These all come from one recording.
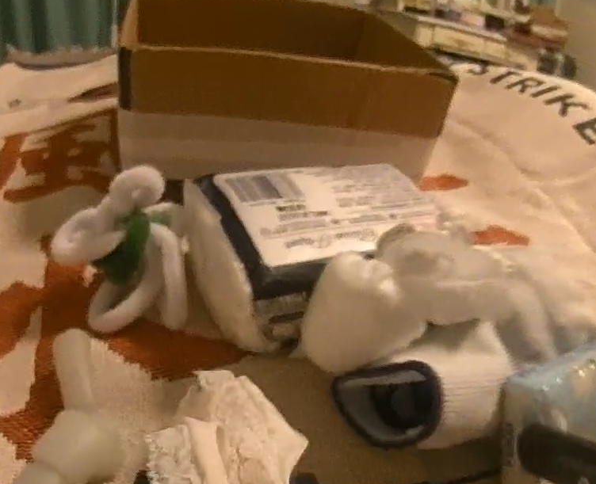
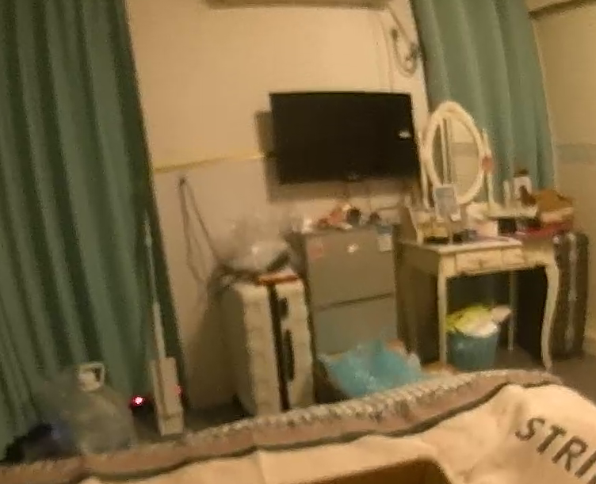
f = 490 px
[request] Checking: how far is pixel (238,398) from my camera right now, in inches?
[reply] Roughly 87.6 inches from the viewpoint.
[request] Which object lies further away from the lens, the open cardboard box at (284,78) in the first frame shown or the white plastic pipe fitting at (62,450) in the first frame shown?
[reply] The open cardboard box is the farther one.
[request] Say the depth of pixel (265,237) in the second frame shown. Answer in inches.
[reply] Depth: 80.5 inches.
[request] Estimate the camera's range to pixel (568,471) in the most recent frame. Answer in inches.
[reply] About 17.7 inches from the camera.
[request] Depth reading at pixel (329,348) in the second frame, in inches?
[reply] It's 76.5 inches away.
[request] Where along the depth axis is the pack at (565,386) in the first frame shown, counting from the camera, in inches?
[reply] Roughly 6.1 inches.
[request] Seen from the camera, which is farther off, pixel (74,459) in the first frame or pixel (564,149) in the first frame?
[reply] I'd go with pixel (564,149) in the first frame.
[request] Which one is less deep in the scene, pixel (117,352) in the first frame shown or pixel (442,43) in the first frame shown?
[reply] Pixel (117,352) in the first frame shown is closer.
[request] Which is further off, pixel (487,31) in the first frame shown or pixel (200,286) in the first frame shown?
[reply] The farther one is pixel (487,31) in the first frame shown.
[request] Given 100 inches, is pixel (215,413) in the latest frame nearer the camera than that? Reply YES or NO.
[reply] YES
